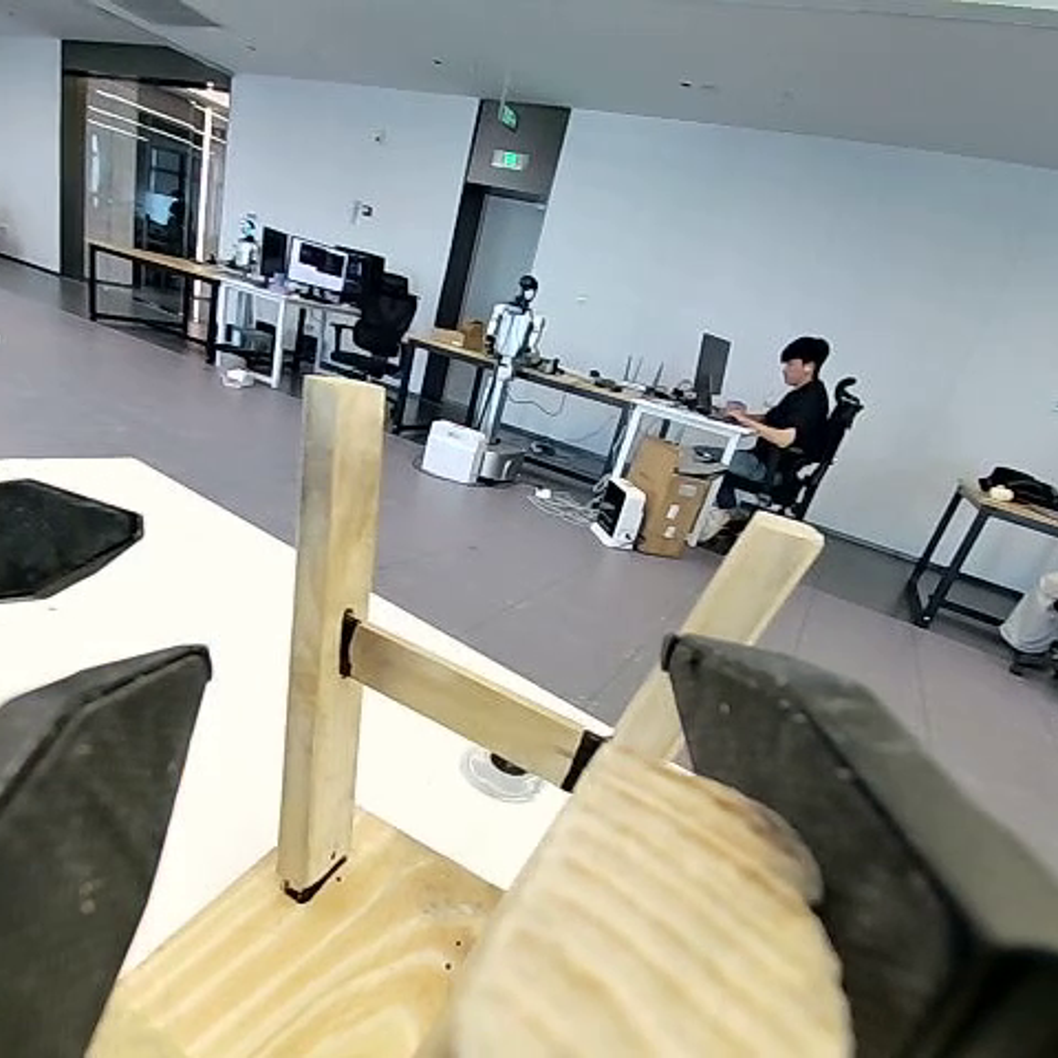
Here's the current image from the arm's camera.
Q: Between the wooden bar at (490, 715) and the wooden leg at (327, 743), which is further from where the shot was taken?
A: wooden leg
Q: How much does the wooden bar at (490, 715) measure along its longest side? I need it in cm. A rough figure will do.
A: 8
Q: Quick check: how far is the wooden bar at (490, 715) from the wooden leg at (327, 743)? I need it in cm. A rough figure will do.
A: 7
